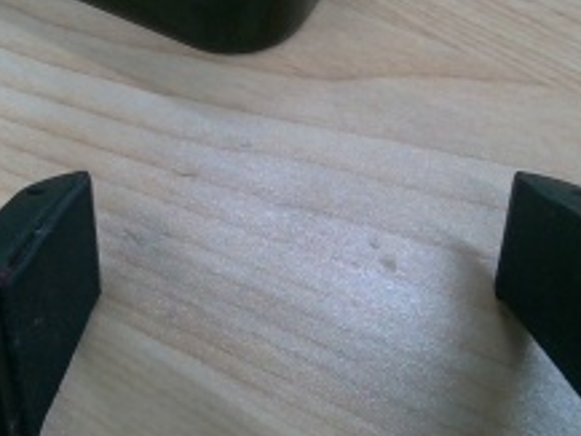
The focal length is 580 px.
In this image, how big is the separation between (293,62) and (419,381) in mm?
69

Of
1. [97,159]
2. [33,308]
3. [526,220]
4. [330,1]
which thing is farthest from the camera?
[330,1]

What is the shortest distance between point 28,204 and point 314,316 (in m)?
0.051

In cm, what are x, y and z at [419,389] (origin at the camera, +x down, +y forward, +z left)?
(2.8, 9.7, -2.1)

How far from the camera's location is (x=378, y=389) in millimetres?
96

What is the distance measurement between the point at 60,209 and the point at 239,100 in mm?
56

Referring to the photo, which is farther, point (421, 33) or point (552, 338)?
point (421, 33)

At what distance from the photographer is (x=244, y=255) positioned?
0.105 m

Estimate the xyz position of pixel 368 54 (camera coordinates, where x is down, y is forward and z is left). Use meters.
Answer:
(-0.036, 0.126, -0.017)

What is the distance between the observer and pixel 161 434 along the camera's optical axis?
3.59 inches

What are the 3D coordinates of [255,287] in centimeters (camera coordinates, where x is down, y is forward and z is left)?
(1.2, 10.2, 0.6)

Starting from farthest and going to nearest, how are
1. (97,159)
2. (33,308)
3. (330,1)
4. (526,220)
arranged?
(330,1)
(97,159)
(526,220)
(33,308)

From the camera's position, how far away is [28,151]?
11.1 cm

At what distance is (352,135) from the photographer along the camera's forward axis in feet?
0.384

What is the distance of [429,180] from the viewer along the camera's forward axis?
0.114 metres

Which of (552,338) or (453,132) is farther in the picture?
(453,132)

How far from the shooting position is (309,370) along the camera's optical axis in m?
0.097

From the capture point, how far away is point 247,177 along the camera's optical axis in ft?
0.366

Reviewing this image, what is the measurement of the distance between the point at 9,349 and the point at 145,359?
0.039 metres

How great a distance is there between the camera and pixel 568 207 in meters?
0.077

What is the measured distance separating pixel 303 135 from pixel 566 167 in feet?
0.169

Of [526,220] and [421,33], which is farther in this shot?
[421,33]
